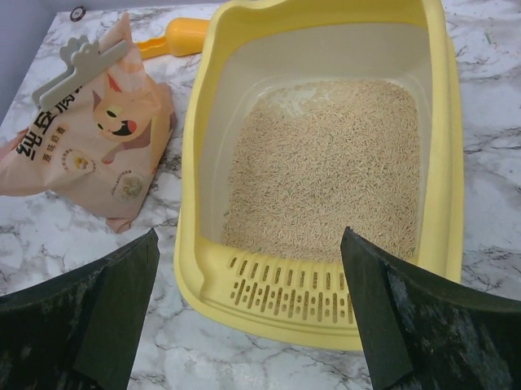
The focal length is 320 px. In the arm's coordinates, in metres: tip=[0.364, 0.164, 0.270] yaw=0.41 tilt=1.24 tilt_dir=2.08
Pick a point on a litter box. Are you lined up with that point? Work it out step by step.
Litter box: pixel (264, 45)
Where the gripper would land if it went straight down: (308, 277)
Offset right in the image ~ -0.038 m
Offset up in the image ~ 0.294 m
Image right, in the arm's axes = (cos(yaw), sin(yaw)) = (cos(0.41), sin(0.41)) = (0.917, 0.399)
Image up, in the arm's axes = (-sin(yaw), cos(yaw)) = (-0.399, 0.917)
Move = offset right * image right + offset up * image up = -0.038 * (0.917, 0.399) + 0.294 * (-0.399, 0.917) = (-0.152, 0.254) m
Goal = tip + move = (0.364, 0.164) + (-0.152, 0.254) = (0.212, 0.418) m
Length of the move = sqrt((-0.152)**2 + 0.254**2) = 0.296 m
Lined up (within 0.02 m)? 0.296 >= 0.02, so no
